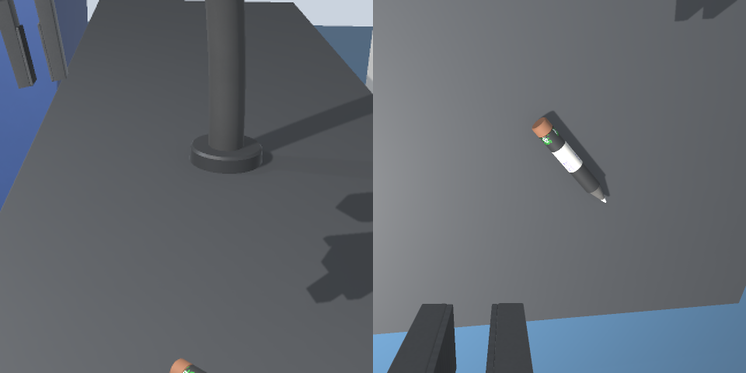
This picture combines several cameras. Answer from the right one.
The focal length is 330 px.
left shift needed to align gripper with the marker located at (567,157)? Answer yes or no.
no
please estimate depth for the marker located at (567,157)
The depth is 12.0 in.
